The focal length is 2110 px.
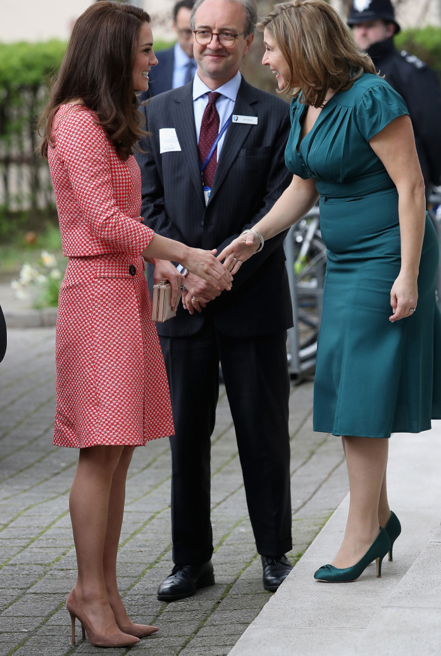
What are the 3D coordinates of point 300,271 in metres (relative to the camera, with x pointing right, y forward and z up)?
(0.60, 15.69, 0.42)

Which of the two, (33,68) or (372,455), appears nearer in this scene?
(372,455)

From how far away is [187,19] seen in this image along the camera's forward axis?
1434cm

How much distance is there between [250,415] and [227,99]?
46.3 inches

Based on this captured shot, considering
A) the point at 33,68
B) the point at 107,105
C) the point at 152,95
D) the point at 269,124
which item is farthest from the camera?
the point at 33,68

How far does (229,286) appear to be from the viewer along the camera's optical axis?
7230 mm

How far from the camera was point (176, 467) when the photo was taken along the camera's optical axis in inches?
311

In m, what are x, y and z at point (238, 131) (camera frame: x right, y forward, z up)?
(0.06, 7.63, 0.71)

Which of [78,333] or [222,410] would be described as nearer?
[78,333]

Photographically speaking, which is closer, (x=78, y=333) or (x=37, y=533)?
(x=78, y=333)

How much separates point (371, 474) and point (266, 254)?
1030 mm

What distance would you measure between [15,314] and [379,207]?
12840mm

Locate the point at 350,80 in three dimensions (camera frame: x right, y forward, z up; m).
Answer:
(0.42, 6.86, 0.81)

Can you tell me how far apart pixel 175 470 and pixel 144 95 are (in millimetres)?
4549

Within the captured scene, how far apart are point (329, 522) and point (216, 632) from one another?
177 centimetres

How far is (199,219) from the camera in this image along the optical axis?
25.2ft

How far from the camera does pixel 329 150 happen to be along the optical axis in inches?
267

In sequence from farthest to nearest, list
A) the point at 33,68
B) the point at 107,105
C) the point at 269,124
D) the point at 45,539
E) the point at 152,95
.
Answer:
the point at 33,68
the point at 152,95
the point at 45,539
the point at 269,124
the point at 107,105

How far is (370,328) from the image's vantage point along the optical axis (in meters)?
6.92

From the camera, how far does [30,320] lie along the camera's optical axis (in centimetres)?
1941

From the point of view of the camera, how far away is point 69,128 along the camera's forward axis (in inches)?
247

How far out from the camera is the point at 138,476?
442 inches

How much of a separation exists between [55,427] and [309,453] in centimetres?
532
